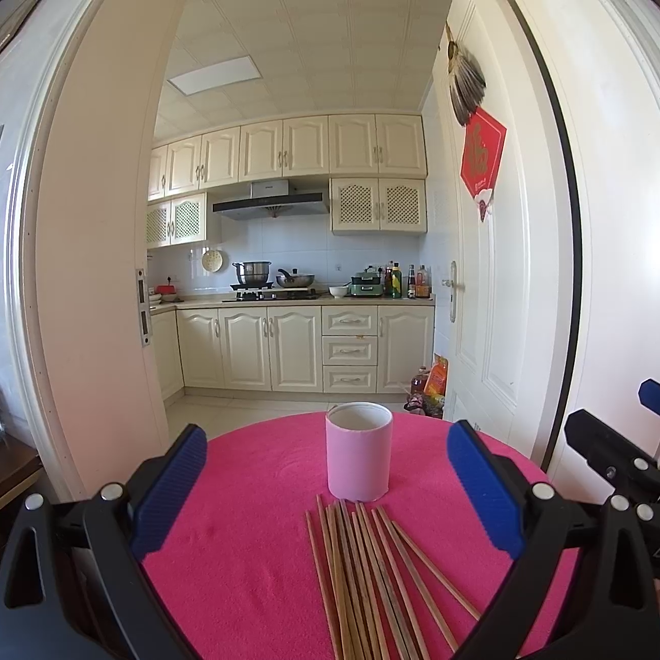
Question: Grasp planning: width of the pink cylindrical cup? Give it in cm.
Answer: Best guess: 7.6 centimeters.

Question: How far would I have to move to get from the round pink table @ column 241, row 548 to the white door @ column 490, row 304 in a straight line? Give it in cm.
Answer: About 86.2 centimeters, straight-line.

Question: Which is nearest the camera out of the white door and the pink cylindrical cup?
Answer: Looks like the pink cylindrical cup.

